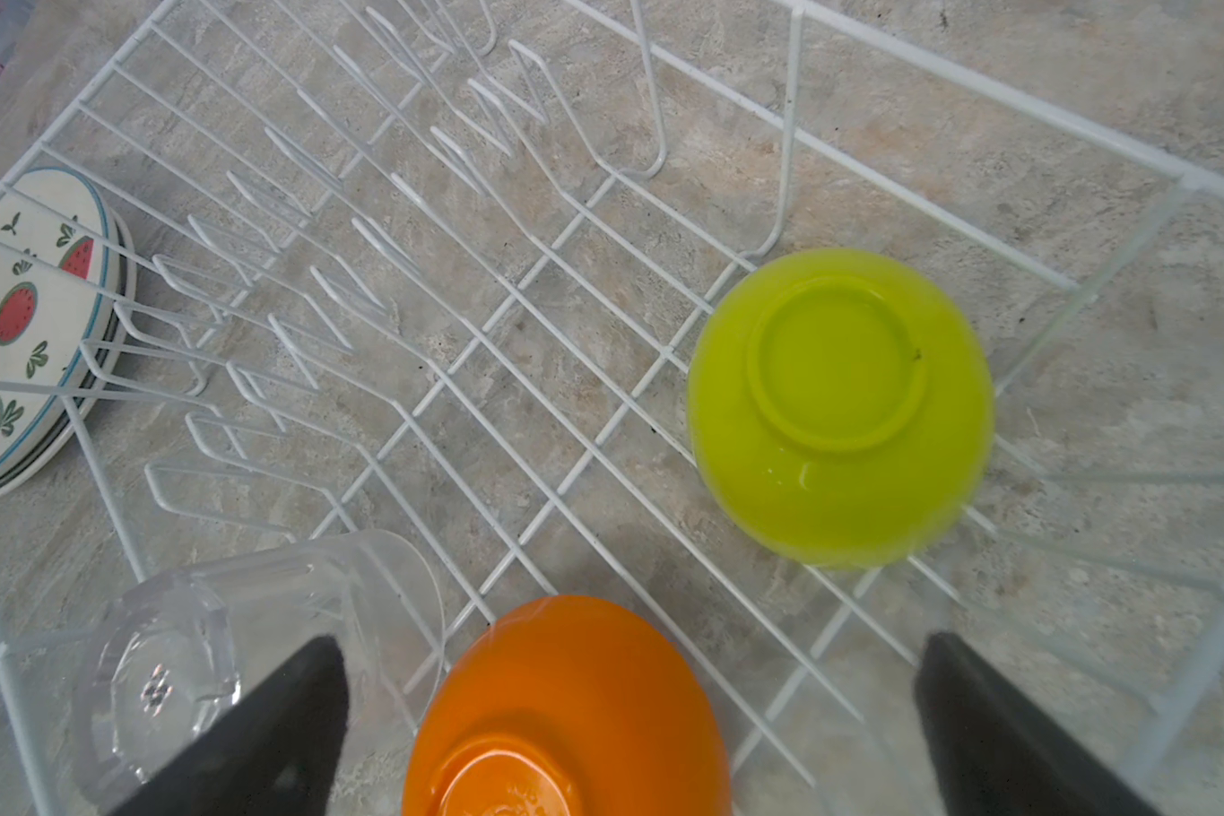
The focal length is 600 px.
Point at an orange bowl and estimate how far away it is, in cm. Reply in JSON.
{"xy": [568, 761], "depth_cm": 17.3}
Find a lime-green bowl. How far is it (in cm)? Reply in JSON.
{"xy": [843, 395], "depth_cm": 18.1}
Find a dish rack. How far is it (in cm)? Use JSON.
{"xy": [448, 160], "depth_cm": 34.4}
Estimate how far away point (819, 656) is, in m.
0.23
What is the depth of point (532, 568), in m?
0.27
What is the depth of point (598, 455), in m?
0.28
